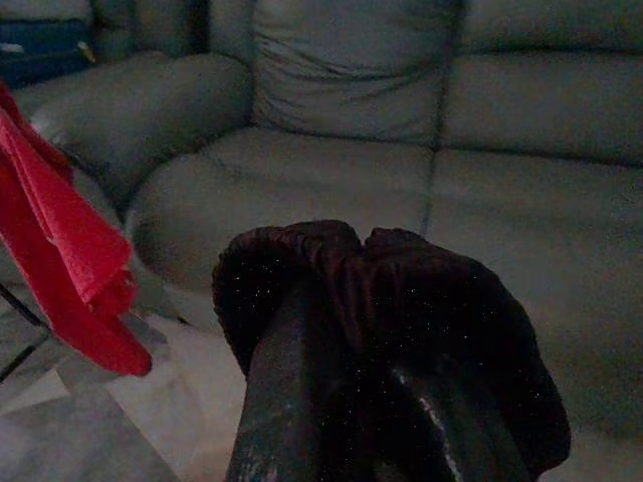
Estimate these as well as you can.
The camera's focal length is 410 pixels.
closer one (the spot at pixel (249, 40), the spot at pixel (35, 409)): the spot at pixel (35, 409)
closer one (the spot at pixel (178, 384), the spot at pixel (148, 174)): the spot at pixel (148, 174)
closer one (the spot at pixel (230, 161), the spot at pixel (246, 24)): the spot at pixel (230, 161)
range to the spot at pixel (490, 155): 951 mm
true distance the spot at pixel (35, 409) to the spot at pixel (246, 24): 1044 mm
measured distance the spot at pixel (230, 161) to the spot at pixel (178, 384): 524 mm
